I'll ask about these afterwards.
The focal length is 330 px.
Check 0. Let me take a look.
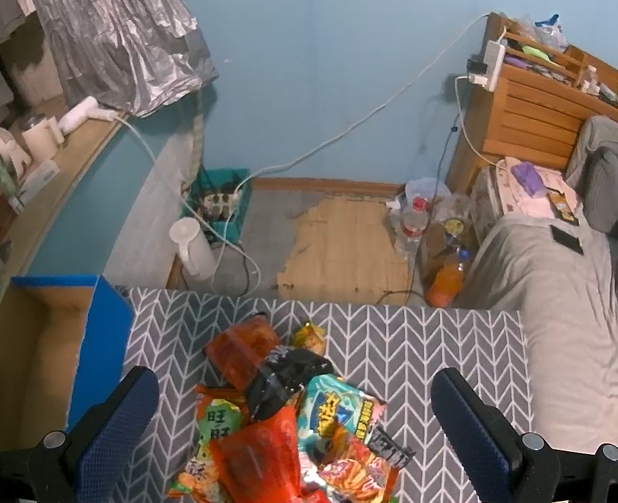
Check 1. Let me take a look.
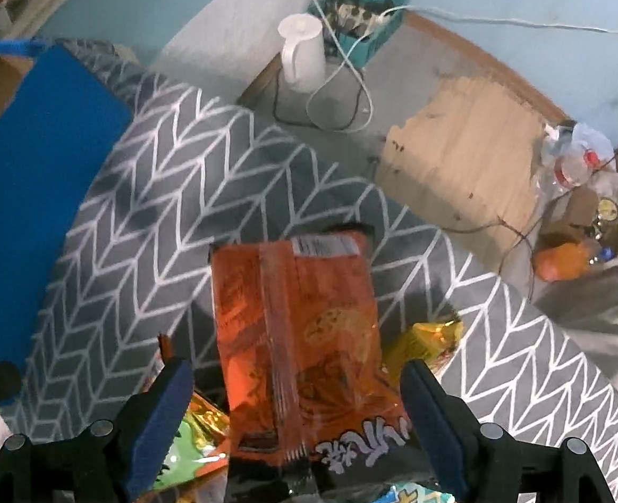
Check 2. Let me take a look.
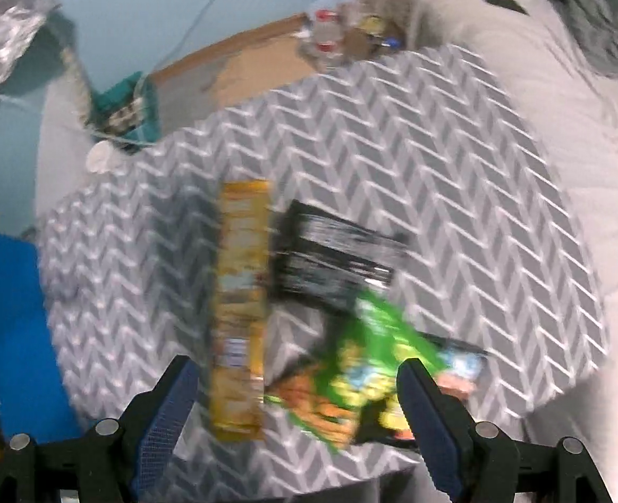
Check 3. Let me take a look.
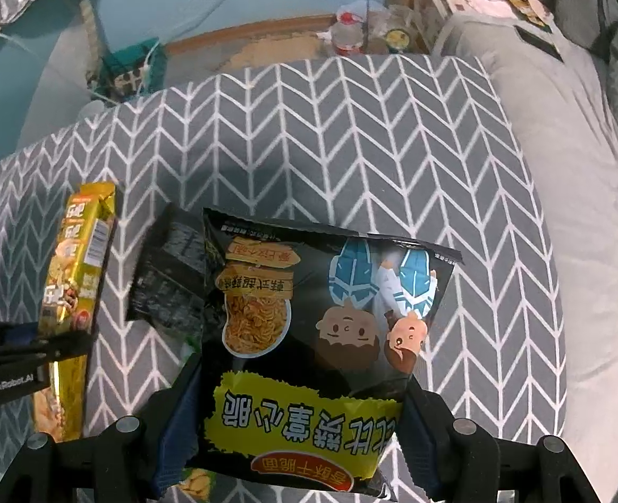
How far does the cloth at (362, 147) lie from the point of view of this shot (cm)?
About 23.8 cm
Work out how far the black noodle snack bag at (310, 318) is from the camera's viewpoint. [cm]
About 9.0 cm
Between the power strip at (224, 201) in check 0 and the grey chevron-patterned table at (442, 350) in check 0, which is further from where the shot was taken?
The power strip
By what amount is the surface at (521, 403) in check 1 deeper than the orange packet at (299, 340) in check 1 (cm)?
About 6.2 cm
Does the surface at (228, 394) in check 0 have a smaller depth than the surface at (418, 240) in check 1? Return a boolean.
False
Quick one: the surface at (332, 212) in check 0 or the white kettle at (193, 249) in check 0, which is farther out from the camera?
The surface at (332, 212) in check 0
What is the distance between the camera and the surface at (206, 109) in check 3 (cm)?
About 25.6 cm
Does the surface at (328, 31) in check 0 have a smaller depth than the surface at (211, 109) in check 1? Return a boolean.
False
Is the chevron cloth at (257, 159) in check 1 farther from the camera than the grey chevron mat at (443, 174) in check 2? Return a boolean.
False
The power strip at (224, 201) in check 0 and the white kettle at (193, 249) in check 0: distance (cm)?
About 37.1 cm
